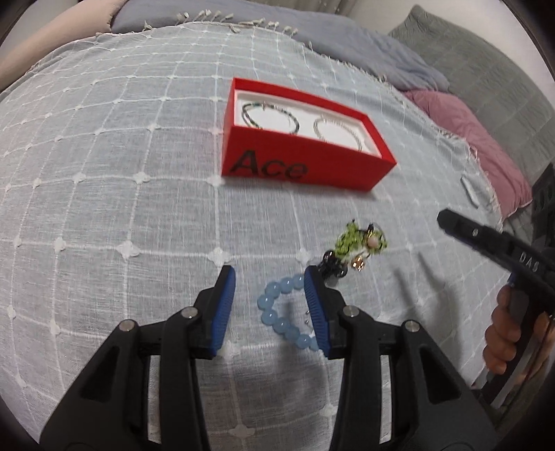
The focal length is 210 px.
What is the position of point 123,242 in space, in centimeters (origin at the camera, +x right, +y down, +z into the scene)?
(-11.3, 1.8, 13.7)

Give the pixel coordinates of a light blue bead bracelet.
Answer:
(278, 312)

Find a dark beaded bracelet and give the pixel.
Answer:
[269, 116]

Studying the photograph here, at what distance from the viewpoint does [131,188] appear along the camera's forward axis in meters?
0.160

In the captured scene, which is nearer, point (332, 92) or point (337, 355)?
point (337, 355)

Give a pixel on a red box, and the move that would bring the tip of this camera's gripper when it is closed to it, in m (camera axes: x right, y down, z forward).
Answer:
[323,160], offset (0.050, -0.089, 0.057)

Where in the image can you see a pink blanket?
(468, 139)

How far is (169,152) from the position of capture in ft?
0.621

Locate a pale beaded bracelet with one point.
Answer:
(338, 134)

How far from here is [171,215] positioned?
16.1 centimetres

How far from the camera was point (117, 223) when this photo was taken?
14.2 cm

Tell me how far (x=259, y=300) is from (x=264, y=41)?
64.3cm

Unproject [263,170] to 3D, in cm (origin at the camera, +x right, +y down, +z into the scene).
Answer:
(-0.5, -4.5, 19.3)

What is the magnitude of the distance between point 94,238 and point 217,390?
0.483 ft

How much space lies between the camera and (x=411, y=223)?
0.243m

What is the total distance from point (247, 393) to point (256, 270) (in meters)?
0.097

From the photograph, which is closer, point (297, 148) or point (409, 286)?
point (297, 148)

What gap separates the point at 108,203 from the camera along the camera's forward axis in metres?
0.147

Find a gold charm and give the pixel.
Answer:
(359, 265)

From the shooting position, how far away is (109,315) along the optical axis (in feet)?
0.359

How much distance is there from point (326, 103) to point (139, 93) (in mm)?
254

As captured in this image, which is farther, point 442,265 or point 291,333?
point 442,265

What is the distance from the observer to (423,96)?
0.605 meters
